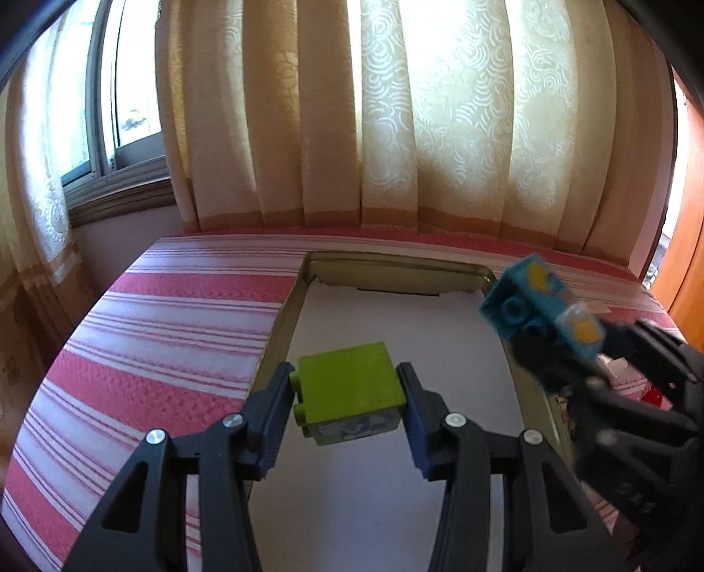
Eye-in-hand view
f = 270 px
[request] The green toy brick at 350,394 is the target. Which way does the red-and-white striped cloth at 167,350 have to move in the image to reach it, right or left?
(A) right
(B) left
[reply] (A)
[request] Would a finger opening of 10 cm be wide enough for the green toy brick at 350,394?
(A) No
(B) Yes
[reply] (B)
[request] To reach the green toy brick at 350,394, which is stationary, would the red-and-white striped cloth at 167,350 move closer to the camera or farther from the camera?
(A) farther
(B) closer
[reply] (B)
